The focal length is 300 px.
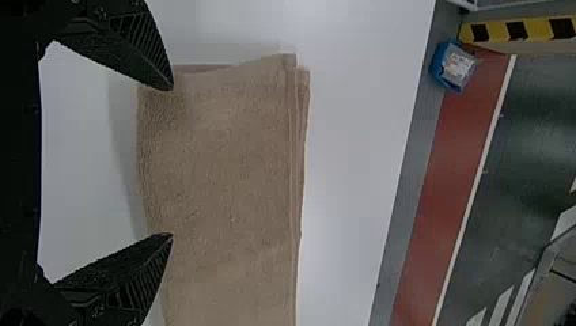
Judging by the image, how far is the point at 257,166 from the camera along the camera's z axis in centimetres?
31.4

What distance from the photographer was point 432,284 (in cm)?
274.5

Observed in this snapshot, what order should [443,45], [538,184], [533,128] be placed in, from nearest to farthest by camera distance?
[443,45] < [533,128] < [538,184]

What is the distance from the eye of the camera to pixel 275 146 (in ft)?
1.05

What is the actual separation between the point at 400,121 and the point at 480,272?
3.96 meters

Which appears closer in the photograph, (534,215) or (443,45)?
(443,45)

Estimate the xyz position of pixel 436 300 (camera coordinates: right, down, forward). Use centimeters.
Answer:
(148.9, 139.4, 292.3)

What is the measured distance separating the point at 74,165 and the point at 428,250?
2.74m

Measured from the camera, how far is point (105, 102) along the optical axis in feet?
0.73

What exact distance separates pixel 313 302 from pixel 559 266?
773.2 cm

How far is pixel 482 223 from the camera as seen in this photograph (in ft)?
10.00

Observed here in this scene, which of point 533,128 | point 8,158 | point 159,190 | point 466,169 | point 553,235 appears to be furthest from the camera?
point 553,235

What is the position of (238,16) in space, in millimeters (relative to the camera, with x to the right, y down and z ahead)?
(-44, -128, 259)

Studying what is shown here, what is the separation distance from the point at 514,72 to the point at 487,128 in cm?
52.4

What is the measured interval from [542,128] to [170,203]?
4268 mm

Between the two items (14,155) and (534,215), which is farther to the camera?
(534,215)

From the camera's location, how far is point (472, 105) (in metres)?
2.20

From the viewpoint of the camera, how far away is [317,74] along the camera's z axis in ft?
1.06

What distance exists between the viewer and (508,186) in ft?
10.52

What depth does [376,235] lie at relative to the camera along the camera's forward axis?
0.48 meters

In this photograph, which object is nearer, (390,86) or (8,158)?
(8,158)

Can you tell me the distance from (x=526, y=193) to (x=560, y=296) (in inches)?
196.79

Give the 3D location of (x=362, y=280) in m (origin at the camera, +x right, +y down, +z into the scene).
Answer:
(0.125, 0.201, 0.496)
